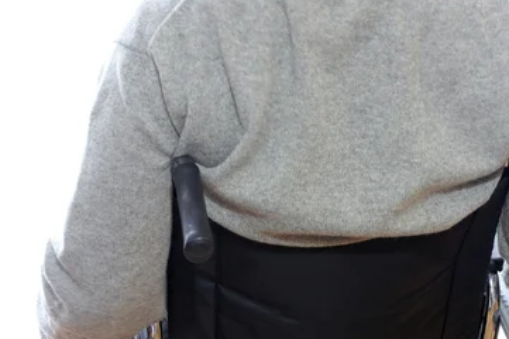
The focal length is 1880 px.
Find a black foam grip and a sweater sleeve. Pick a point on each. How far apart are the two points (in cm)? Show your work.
Black foam grip: pixel (192, 211), depth ≈ 217.8 cm
Sweater sleeve: pixel (114, 219), depth ≈ 226.2 cm
Difference across the image ≈ 9.7 cm
Depth difference = 226.2 − 217.8 = 8.4 cm
Distance = √(difference across the image² + depth difference²) = √(9.7² + 8.4²) = 12.8 cm
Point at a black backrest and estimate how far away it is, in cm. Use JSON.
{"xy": [324, 336], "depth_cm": 241.4}
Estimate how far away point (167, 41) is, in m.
2.16
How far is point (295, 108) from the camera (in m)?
2.19
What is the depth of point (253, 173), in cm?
221.0
